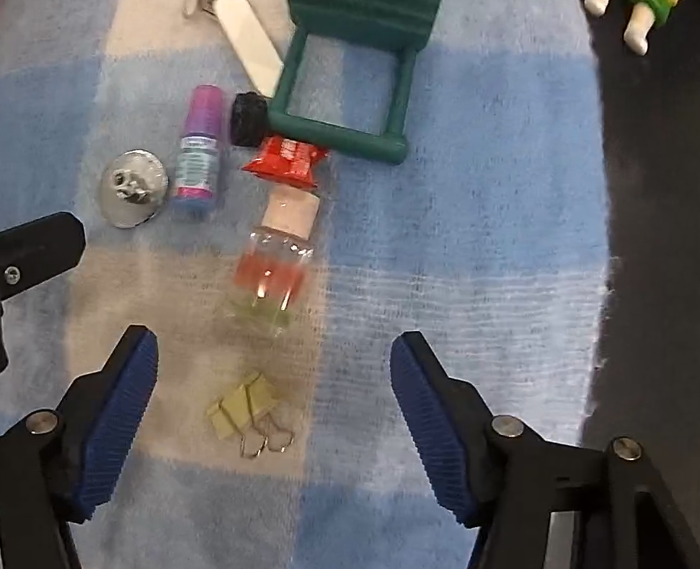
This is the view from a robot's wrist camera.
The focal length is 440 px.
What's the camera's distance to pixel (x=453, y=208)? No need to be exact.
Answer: 18cm
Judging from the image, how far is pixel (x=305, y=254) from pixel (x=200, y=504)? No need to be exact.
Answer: 13cm
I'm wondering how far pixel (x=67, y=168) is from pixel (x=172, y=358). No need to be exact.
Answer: 11cm
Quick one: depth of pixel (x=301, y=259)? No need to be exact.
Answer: 18cm
